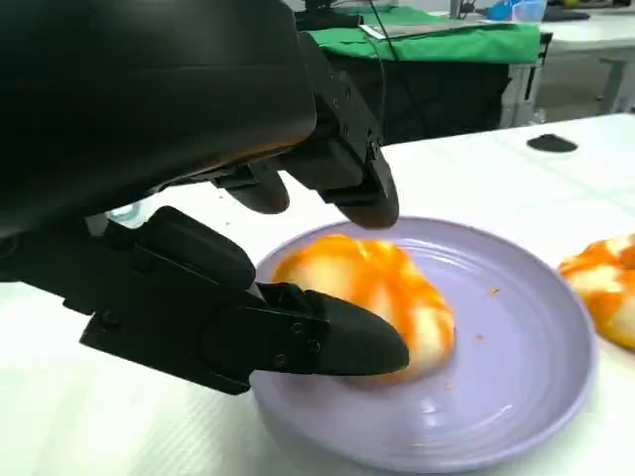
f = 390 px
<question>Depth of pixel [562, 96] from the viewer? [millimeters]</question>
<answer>About 2801 mm.</answer>
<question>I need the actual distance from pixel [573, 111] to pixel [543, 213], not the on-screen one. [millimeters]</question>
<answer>Roughly 2752 mm.</answer>
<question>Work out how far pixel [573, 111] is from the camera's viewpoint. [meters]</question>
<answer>Roughly 2.547 m from the viewpoint.</answer>
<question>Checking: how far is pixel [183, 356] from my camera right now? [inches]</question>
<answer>Estimated at 3.6 in.</answer>
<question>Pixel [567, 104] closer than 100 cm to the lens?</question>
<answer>no</answer>
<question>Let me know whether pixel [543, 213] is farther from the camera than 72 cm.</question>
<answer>no</answer>
